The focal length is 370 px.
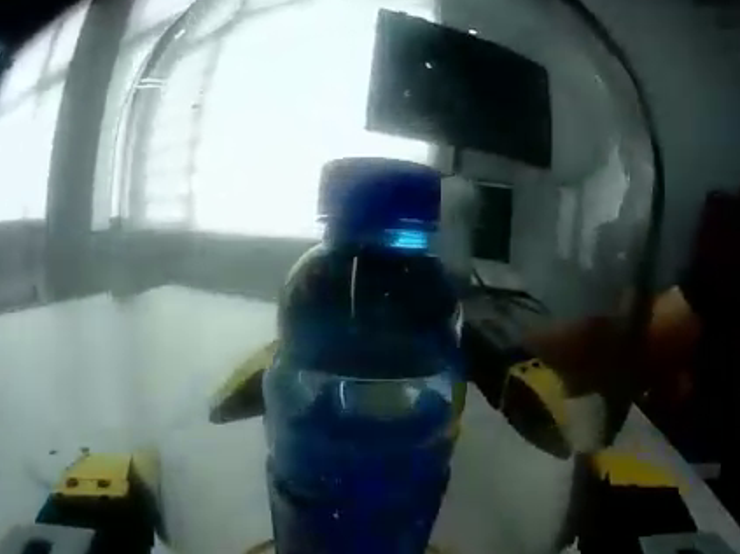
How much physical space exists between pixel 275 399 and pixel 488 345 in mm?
116

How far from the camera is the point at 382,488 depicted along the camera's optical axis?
3.48 inches

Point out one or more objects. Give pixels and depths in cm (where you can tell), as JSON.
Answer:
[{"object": "blue Mizone bottle", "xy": [364, 437], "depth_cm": 8.7}, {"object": "clear glass dome cover", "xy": [497, 105]}]

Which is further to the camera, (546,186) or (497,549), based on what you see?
(546,186)

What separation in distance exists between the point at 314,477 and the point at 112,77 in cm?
238.7

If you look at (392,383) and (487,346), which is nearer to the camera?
(392,383)

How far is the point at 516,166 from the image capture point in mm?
1013

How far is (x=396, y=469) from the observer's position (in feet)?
0.289

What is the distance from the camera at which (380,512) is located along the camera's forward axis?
90mm

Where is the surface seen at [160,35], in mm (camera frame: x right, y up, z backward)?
(-1104, 1314, -1429)

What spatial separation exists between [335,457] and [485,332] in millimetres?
120

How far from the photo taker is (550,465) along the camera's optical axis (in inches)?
11.83

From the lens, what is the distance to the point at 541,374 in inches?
6.15

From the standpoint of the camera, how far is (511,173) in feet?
3.351

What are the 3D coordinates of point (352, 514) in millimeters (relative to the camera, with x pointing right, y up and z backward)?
(-5, -67, -90)

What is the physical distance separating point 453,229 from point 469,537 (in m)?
0.219

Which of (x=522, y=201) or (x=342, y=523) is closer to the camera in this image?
(x=342, y=523)

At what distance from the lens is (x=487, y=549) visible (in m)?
0.201
